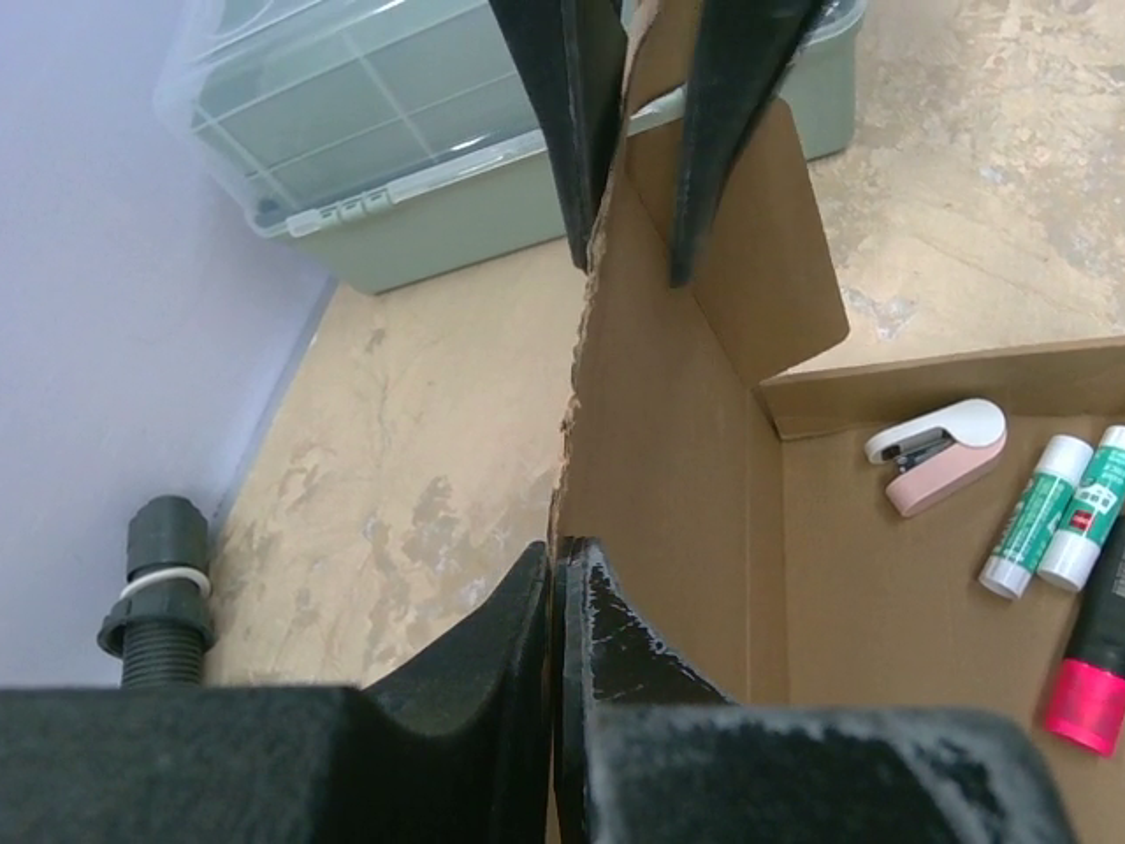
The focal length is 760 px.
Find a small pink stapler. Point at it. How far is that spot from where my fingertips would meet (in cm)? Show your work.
Where the fingertips would meet: pixel (566, 553), depth ~ 14.8 cm
Small pink stapler: pixel (944, 447), depth ~ 37.6 cm
Ahead = object depth - fingertip depth = 37.6 - 14.8 = 22.8 cm
Right of the fingertips ~ 17.7 cm
Down from the fingertips ~ -1.5 cm
Straight-line distance = sqrt(ahead**2 + right**2 + down**2) = sqrt(22.8**2 + 17.7**2 + (-1.5)**2) = 28.9 cm
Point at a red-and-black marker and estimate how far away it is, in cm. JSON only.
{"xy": [1101, 660], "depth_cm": 32.0}
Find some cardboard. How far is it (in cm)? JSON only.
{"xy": [811, 593], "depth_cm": 38.9}
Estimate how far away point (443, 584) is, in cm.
48.2
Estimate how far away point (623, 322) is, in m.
0.188
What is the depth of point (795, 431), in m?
0.418
